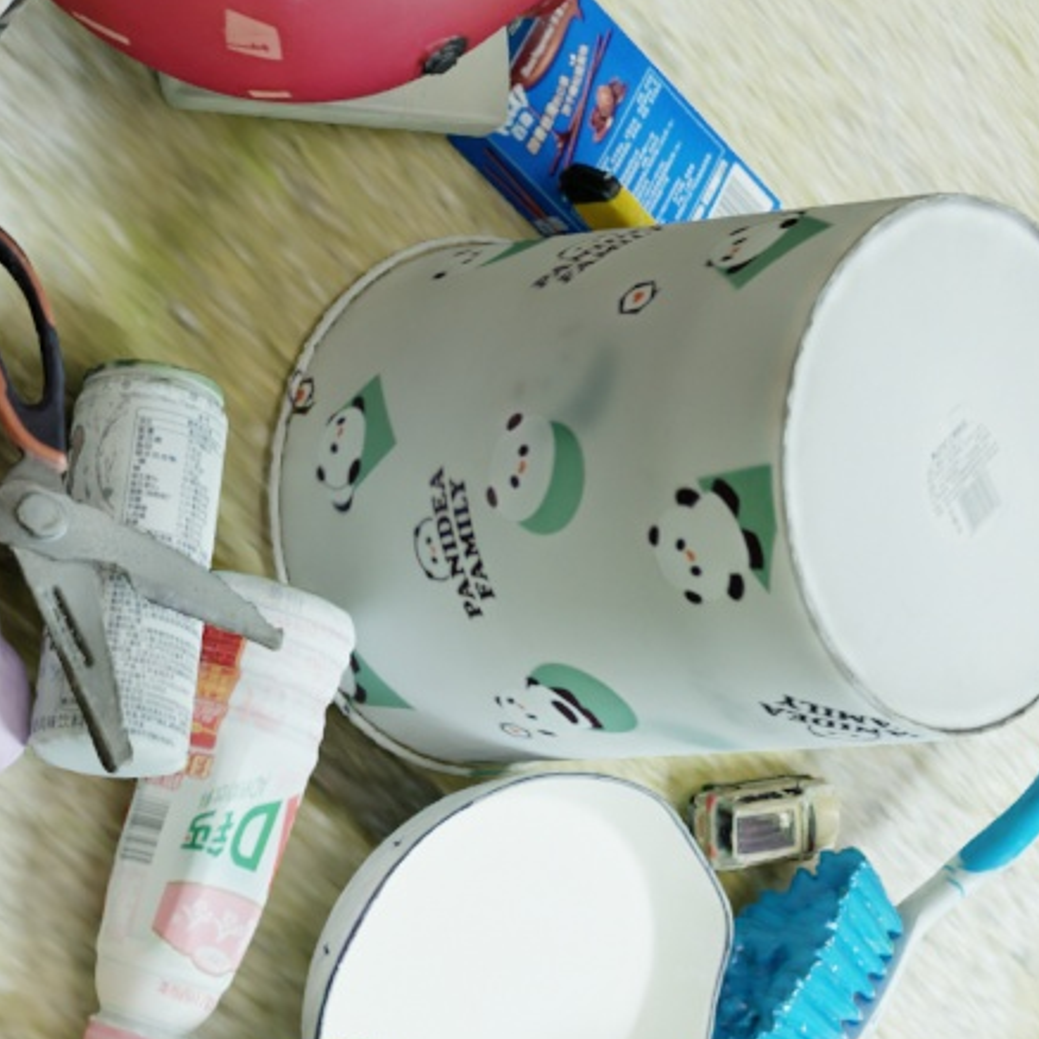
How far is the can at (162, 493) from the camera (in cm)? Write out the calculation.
Edge pixels: (157, 364), (105, 774)
Real span parallel to the image plane ~ 15.3 cm
Span in pixels = sqrt((157 - 105)**2 + (774 - 364)**2) = 413 px
Focal length ~ 2180 px
Depth = focal length * real span / span in pixels = 2180 * 15.3 / 413 = 80.8 cm
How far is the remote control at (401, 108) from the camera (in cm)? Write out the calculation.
Edge pixels: (167, 101), (510, 59)
Real span parallel to the image plane ~ 13.6 cm
Span in pixels = sqrt((510 - 167)**2 + (101 - 59)**2) = 346 px
Depth = focal length * real span / span in pixels = 2180 * 13.6 / 346 = 85.7 cm
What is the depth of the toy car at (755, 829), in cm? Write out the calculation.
Edge pixels: (693, 831), (840, 814)
Real span parallel to the image plane ~ 6.9 cm
Span in pixels = sqrt((840 - 693)**2 + (831 - 814)**2) = 148 px
Depth = focal length * real span / span in pixels = 2180 * 6.9 / 148 = 101.6 cm
